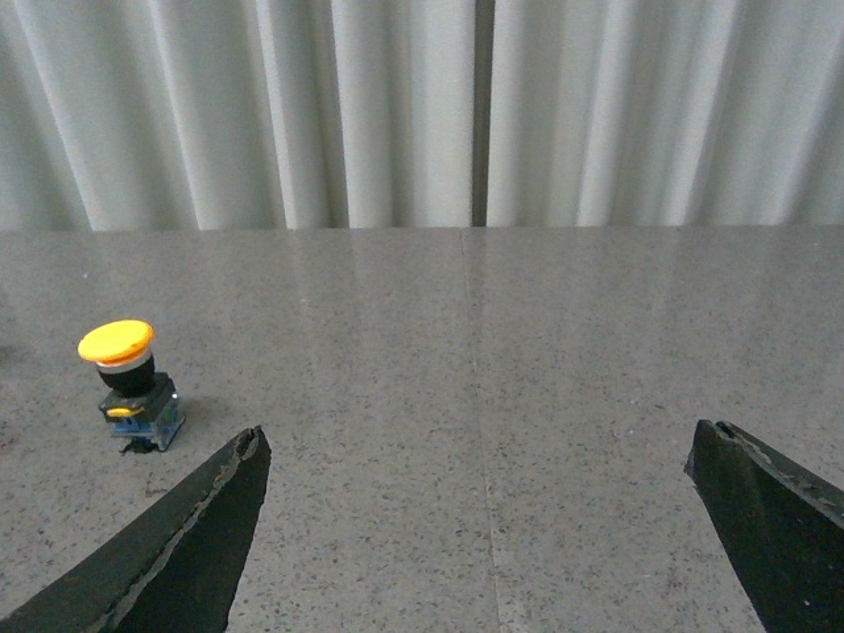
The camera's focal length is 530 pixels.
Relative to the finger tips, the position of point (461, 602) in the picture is lower.
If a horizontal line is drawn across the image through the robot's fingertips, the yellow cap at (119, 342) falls above it.
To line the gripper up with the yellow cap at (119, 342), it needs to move 179 millimetres to the left.
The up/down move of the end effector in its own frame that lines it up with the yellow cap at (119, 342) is 86 millimetres down.
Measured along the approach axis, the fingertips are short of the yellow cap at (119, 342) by 171 millimetres.
